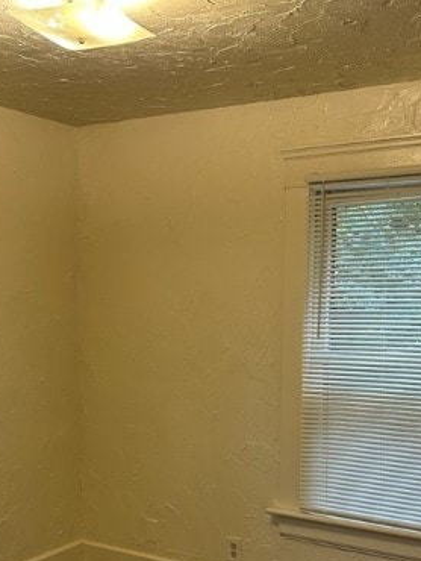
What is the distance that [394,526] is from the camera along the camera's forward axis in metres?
3.26

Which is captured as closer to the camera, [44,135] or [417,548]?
[417,548]

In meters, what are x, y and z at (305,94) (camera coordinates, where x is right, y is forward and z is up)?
(0.40, 3.54, 0.78)

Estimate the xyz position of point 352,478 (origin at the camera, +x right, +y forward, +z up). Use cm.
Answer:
(62, 338, -87)

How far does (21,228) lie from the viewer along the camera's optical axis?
12.5 feet

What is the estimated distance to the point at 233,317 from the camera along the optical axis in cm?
370

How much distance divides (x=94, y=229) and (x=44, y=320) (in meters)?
0.55

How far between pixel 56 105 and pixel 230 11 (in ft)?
4.60

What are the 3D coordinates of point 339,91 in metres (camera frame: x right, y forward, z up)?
(0.54, 3.48, 0.78)

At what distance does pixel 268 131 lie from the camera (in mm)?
3638

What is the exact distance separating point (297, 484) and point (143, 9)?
82.3 inches

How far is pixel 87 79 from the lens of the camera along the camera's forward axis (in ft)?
10.7

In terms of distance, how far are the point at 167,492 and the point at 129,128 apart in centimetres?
183

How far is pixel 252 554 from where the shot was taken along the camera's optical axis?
361cm

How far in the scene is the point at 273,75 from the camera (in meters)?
3.24

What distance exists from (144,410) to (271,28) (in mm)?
1998

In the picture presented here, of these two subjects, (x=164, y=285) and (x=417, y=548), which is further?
(x=164, y=285)

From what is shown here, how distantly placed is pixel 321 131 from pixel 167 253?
0.93 metres

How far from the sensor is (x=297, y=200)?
11.6ft

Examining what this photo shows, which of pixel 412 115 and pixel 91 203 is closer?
pixel 412 115

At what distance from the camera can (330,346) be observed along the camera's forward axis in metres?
3.46
